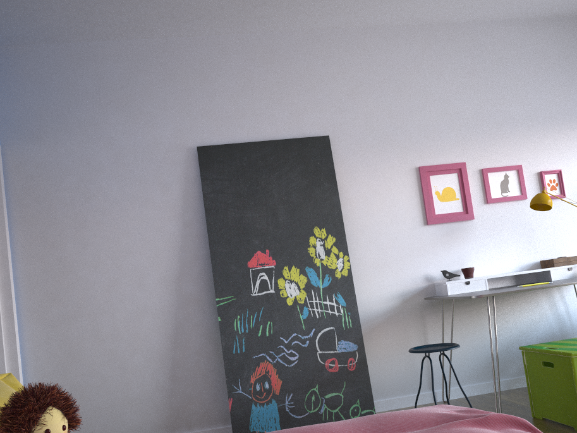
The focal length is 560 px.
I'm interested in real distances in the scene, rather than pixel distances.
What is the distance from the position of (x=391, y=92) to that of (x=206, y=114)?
140 cm

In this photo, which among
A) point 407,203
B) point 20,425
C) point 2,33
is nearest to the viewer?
point 20,425

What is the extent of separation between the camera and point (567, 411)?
292 cm

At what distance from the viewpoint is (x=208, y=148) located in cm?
396

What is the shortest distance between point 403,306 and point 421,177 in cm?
97

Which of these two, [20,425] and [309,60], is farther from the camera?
[309,60]

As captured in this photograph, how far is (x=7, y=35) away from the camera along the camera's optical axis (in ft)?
11.9

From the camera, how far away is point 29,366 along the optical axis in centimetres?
357

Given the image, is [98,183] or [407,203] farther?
[407,203]

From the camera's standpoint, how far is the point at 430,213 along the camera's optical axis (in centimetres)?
416

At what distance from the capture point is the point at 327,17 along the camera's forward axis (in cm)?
394

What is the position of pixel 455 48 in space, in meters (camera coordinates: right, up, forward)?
(1.29, 1.30, 4.43)

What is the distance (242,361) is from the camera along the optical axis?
3.62 meters

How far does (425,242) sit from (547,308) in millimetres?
1081

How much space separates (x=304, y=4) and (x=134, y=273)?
2.06 metres

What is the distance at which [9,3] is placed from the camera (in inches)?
119

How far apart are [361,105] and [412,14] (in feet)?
2.34

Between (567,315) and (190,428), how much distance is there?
292 cm

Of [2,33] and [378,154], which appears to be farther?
[378,154]

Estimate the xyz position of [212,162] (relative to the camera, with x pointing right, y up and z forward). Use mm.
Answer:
(-529, 377, 3937)

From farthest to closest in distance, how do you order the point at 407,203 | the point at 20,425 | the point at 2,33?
the point at 407,203 > the point at 2,33 > the point at 20,425

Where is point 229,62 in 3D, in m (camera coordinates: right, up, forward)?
(-0.43, 1.11, 4.12)

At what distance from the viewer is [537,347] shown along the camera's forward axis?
3150mm
